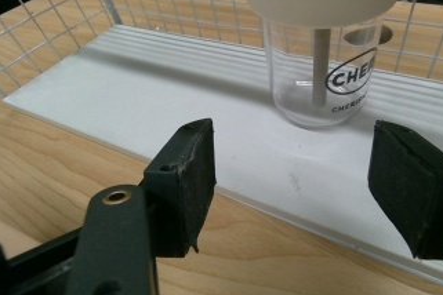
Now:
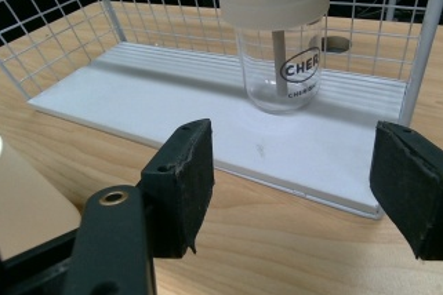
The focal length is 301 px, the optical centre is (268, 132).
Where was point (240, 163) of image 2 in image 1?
[269, 200]
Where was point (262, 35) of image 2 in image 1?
[306, 31]
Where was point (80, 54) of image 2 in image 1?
[67, 38]
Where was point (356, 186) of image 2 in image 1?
hidden
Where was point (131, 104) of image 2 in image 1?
[128, 107]
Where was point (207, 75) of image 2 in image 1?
[220, 71]
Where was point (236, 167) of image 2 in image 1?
[263, 205]
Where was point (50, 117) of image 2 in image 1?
[31, 119]
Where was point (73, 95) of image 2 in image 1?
[58, 93]
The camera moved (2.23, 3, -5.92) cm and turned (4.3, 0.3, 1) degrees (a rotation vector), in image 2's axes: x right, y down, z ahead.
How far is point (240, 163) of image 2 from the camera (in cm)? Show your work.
In image 1: (269, 200)
Lens distortion: small
Corrected for the turn = (269, 200) rotated by (-4.3, -0.3, -1) degrees = (269, 224)
Shift in y = 224 - 163 = 61 px
Pixels from centre = 224 - 132 = 92 px
Depth = (focal length × move down - pixels from centre × move ahead) / shift = (301 × 3 - 92 × (-5.92)) / 61 = (903 - (-544.64)) / 61 = 1447.64 / 61 = 23.7 cm
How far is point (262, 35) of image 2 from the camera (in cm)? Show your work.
In image 1: (306, 31)
Lens distortion: small
Corrected for the turn = (306, 31) rotated by (-4.3, -0.3, -1) degrees = (302, 55)
Shift in x = 302 - 262 = 40 px
Pixels from centre = 302 - 268 = 34 px
Depth = (focal length × move right - pixels from centre × move ahead) / shift = (301 × 2.23 - 34 × (-5.92)) / 40 = (671.23 - (-201.28)) / 40 = 872.51 / 40 = 21.8 cm
